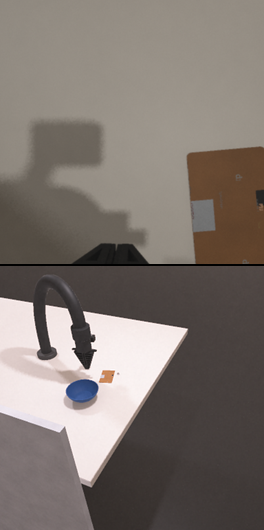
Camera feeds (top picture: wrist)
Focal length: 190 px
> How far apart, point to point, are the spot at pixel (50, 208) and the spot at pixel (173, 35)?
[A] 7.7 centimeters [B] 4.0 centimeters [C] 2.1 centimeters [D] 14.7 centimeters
[D]
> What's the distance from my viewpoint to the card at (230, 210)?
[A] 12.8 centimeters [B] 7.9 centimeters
[A]
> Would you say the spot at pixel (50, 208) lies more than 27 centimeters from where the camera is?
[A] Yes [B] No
[B]
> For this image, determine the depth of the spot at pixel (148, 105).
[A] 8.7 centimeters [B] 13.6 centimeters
[B]
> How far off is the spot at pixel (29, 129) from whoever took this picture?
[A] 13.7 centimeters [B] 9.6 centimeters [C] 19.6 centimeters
[A]
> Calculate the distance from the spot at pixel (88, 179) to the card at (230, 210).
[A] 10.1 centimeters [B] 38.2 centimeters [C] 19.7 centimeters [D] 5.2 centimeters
[A]
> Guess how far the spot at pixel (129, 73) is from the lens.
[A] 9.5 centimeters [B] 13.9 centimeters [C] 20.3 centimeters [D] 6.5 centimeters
[B]
